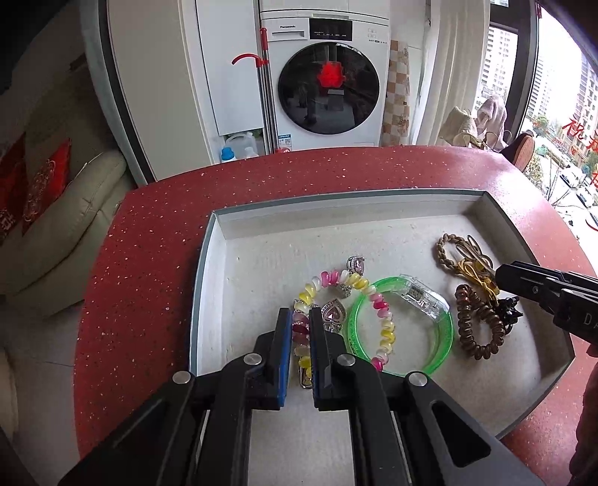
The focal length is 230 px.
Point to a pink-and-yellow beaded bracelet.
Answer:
[385,329]

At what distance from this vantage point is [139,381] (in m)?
0.127

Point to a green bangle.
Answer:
[445, 337]

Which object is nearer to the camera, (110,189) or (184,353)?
(184,353)

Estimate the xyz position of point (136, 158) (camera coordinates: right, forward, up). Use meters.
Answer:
(-0.647, 0.673, 0.380)

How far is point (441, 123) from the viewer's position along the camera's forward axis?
85.5 cm

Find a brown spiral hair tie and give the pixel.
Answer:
[478,322]

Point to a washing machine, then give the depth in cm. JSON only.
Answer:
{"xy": [329, 86], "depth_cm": 85.2}

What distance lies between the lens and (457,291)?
140mm

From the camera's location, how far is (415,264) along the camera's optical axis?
0.582ft

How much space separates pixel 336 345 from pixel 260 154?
1099 mm

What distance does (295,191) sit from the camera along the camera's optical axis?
0.812 feet

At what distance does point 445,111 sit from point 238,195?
44.98 inches

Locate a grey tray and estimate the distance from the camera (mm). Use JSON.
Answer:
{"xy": [209, 284], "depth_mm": 154}

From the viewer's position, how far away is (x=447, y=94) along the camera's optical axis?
2.405 ft

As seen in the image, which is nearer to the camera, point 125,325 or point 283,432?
point 283,432

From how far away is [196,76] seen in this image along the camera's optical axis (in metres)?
0.558

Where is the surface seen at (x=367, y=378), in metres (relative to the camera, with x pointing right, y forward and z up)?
(0.022, 0.068, -0.042)

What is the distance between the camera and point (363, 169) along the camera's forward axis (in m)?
0.274

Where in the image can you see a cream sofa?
(56, 224)

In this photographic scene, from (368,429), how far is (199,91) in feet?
3.143

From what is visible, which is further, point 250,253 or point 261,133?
point 261,133

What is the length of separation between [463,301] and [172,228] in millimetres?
279
